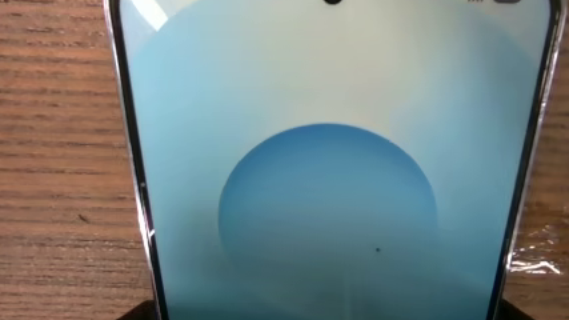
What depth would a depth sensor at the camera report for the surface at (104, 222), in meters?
0.100 m
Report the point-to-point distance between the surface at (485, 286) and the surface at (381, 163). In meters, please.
0.034 m
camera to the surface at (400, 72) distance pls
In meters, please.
0.066 m
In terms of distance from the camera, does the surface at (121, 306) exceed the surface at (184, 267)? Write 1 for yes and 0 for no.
1
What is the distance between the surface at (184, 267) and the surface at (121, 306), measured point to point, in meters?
0.037 m
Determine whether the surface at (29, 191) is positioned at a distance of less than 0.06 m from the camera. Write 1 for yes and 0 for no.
0
